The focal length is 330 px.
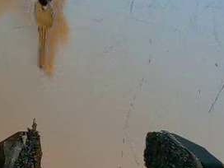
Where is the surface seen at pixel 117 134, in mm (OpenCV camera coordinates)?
(3, 38, 253)

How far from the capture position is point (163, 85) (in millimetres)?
235

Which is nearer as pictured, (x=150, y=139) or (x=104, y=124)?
(x=150, y=139)

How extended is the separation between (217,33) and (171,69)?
35 millimetres

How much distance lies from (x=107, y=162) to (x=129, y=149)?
22 mm

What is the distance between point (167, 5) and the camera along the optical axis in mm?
221

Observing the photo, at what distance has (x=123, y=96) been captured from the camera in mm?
244

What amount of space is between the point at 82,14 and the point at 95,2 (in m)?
0.013

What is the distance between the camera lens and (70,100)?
0.836 feet

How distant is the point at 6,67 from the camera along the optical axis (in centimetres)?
26.0

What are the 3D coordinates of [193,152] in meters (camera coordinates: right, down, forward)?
(0.021, 0.018, 0.091)

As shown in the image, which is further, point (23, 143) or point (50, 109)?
point (50, 109)

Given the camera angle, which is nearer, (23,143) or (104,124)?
(23,143)

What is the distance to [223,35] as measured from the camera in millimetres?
217

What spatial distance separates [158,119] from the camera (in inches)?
9.55

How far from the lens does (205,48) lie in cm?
22.2

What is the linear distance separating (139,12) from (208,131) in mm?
92

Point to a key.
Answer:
(43, 31)
